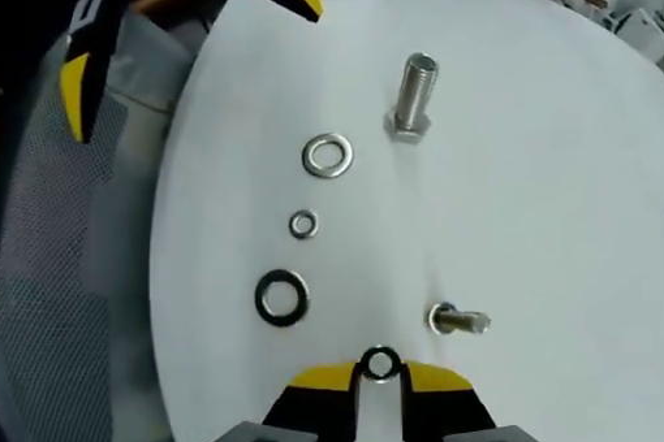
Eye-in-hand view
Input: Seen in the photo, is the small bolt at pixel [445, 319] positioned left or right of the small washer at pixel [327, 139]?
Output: right
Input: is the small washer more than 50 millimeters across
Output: no
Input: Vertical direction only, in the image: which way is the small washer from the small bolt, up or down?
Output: up
